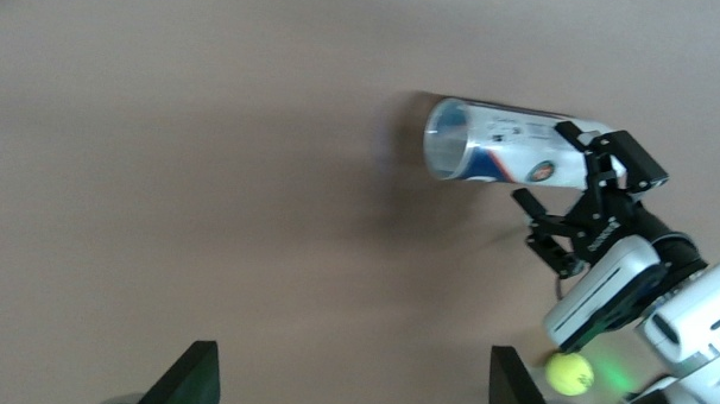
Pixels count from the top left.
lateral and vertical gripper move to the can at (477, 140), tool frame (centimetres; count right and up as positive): [8.9, 8.9]
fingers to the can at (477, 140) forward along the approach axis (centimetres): 23.7
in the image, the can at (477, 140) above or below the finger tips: above
